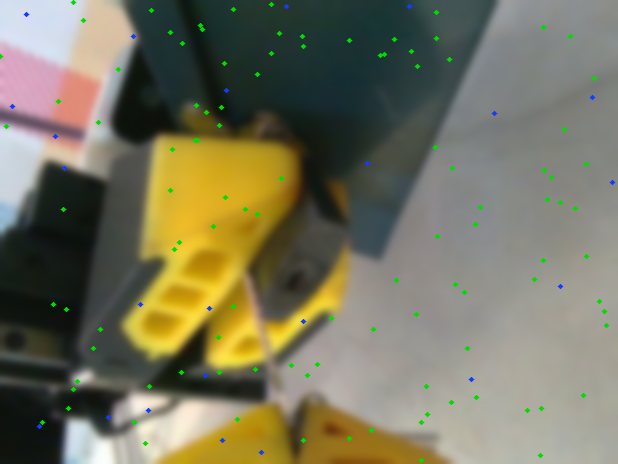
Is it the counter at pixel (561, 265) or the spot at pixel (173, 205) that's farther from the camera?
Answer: The counter at pixel (561, 265)
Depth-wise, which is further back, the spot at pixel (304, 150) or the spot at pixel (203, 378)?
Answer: The spot at pixel (203, 378)
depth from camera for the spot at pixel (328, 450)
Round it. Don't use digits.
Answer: Seven centimetres
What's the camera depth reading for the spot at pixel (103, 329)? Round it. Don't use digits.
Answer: Eleven centimetres
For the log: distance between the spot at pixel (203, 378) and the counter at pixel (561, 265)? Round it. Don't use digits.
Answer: Thirteen centimetres
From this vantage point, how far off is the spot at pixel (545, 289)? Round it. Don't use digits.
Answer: Seventeen centimetres
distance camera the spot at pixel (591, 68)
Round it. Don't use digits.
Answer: Eighteen centimetres
